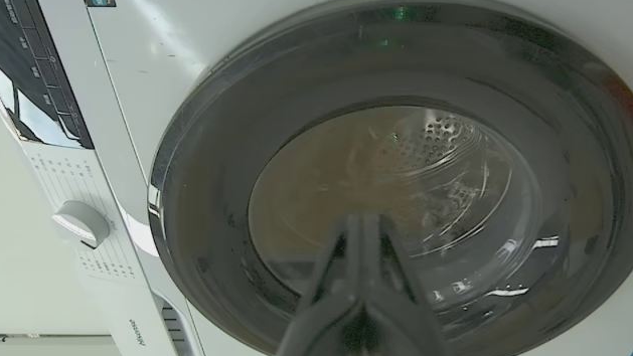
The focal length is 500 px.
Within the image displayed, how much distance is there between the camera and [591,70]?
0.36 meters

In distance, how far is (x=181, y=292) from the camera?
550 millimetres

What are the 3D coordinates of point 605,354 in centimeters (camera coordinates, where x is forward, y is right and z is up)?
(64.2, 39.7, -24.4)

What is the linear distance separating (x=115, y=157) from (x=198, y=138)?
0.406ft

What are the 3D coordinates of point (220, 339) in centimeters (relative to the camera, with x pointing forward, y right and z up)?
(65.5, -12.7, -21.3)

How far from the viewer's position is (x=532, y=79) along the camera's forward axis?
380 mm

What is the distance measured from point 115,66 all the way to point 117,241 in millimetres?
218

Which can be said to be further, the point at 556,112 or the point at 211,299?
the point at 211,299

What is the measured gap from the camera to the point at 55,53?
0.43 metres

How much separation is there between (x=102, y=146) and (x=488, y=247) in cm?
43.7

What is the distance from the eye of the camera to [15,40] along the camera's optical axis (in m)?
0.43

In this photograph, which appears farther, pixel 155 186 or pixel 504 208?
pixel 504 208

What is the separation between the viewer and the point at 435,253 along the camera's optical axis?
0.61 m

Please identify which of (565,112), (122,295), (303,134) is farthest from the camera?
(122,295)

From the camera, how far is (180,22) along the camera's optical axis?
15.96 inches

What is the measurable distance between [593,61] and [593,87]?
0.080 ft

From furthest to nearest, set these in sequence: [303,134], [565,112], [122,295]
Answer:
[122,295] → [303,134] → [565,112]

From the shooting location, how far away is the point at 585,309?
53.8 centimetres

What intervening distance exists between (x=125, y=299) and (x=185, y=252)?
173 mm

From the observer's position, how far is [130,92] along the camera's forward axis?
448 mm

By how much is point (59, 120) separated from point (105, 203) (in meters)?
0.10

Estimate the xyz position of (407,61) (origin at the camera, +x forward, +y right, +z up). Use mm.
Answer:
(378, 68, 88)

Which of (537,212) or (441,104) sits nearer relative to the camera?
(441,104)
